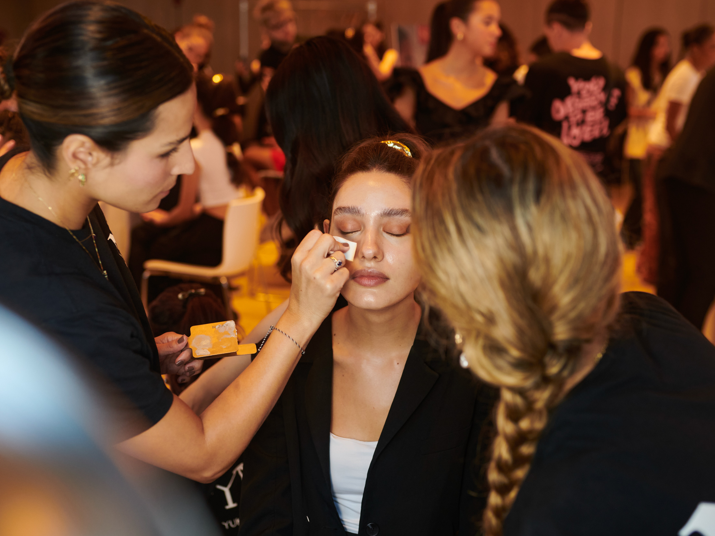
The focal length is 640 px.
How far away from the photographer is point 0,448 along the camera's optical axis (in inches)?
37.5

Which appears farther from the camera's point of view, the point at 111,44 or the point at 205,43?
the point at 205,43

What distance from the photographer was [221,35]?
8.17 meters

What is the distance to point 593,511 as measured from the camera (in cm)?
68

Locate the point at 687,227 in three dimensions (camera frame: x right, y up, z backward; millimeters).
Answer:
(1507, 187, -2909)

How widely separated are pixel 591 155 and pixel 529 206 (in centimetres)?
281

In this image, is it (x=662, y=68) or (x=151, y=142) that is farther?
(x=662, y=68)

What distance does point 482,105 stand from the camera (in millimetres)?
2640

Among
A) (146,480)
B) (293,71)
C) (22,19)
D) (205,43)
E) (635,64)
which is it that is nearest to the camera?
(146,480)

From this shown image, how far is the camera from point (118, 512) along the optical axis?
3.49 ft

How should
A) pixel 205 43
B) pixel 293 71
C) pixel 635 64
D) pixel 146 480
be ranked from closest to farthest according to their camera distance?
pixel 146 480 < pixel 293 71 < pixel 205 43 < pixel 635 64

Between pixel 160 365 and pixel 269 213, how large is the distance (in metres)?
3.33

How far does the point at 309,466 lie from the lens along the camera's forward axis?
1.32 metres

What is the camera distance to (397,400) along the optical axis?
4.20 ft

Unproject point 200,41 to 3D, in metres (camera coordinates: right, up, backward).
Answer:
(-1.00, 1.44, -4.07)

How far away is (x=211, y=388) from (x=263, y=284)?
2998 millimetres

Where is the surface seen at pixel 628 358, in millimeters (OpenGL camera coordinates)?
(339, -113, -799)

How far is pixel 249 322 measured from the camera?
12.6 feet

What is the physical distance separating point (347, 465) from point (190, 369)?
1.24 ft

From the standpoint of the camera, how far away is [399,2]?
27.0 ft

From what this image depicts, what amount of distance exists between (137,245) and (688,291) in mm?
2741

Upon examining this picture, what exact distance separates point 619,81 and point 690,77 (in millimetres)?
1290

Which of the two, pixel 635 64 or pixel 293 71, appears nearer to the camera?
pixel 293 71
